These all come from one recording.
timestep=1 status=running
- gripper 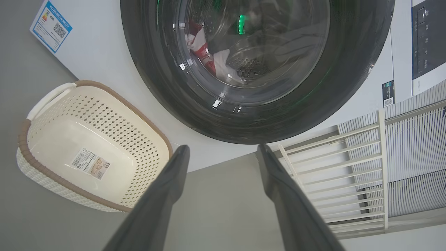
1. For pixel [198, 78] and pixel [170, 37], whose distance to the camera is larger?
Pixel [198, 78].
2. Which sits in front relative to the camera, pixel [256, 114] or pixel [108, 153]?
Pixel [256, 114].
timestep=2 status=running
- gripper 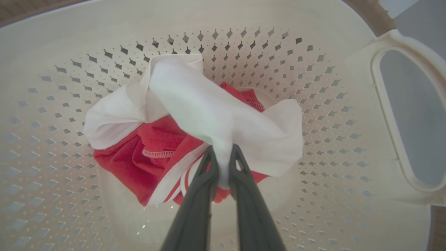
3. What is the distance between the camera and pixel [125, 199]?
22.3 cm.
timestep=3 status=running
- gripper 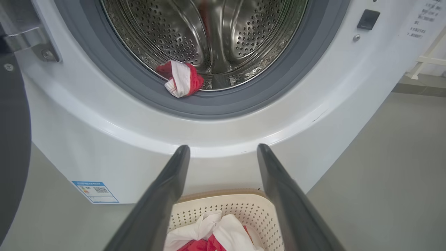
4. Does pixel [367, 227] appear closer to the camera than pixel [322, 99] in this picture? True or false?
False.
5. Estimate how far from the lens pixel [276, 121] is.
31.0 cm.
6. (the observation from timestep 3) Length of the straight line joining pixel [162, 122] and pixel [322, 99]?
26.7 cm.
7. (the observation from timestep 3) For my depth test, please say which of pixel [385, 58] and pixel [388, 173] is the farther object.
Pixel [388, 173].
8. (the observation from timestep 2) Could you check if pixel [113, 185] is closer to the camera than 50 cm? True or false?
True.
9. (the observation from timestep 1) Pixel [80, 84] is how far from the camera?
37.0 cm.
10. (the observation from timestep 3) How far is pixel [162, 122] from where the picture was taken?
29.4 cm.
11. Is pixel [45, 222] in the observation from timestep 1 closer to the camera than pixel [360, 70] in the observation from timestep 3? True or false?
False.
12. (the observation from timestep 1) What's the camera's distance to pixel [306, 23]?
33.5 cm.
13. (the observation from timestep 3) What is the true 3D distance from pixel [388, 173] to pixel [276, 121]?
60.3 cm.
